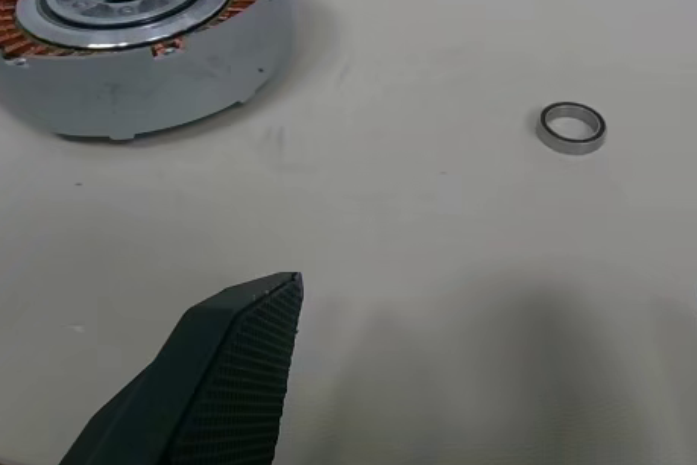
Is the tiny metal washer located at (564, 110) thinner than 4 centimetres in width? Answer: yep
Right or left: which way would the tiny metal washer located at (564, 110) need to move to be horizontally centred in the frame? Answer: left
